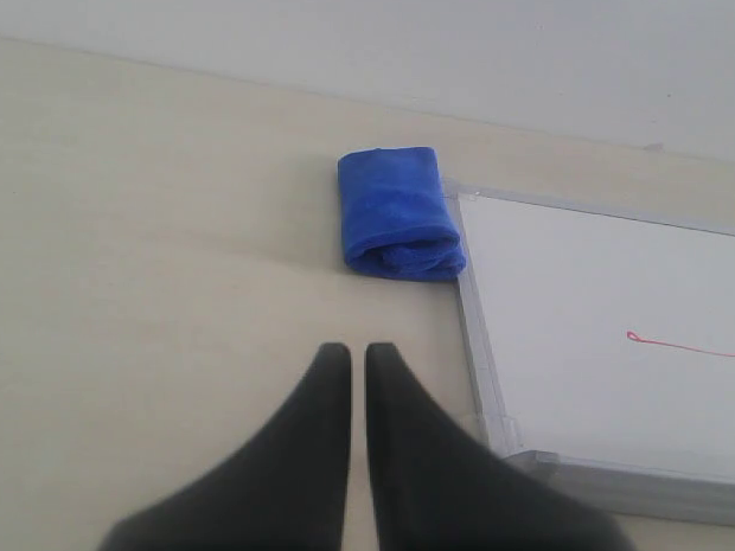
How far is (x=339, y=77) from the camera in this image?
0.634 metres

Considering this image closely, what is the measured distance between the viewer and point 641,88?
0.621 m

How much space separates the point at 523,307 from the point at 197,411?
0.235 meters

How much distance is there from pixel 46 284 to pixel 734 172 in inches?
27.73

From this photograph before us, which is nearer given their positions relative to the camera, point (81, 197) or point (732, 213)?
point (81, 197)

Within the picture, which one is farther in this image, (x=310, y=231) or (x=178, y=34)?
(x=178, y=34)

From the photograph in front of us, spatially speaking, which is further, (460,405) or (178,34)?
(178,34)

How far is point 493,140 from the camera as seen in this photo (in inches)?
24.78

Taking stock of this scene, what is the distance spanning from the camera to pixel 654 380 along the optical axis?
1.270ft

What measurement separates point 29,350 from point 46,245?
88 millimetres

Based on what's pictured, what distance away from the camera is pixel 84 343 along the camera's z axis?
0.320m

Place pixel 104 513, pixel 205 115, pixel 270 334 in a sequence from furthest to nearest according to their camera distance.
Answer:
pixel 205 115 → pixel 270 334 → pixel 104 513

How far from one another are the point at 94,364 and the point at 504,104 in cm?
50.1

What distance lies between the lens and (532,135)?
656mm

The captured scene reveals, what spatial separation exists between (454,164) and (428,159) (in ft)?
0.362

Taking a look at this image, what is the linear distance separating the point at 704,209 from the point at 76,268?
1.866 feet

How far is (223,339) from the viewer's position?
34.1 centimetres

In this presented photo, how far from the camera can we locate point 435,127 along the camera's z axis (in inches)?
24.71

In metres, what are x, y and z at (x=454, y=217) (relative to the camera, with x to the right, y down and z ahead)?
(0.074, -0.049, 0.494)

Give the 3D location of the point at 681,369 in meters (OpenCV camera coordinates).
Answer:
(0.211, 0.063, 0.401)

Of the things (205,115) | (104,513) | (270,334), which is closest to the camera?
(104,513)

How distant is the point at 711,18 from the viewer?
0.570 m

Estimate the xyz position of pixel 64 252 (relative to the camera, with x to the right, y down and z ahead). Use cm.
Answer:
(-19.1, -1.4, 37.0)
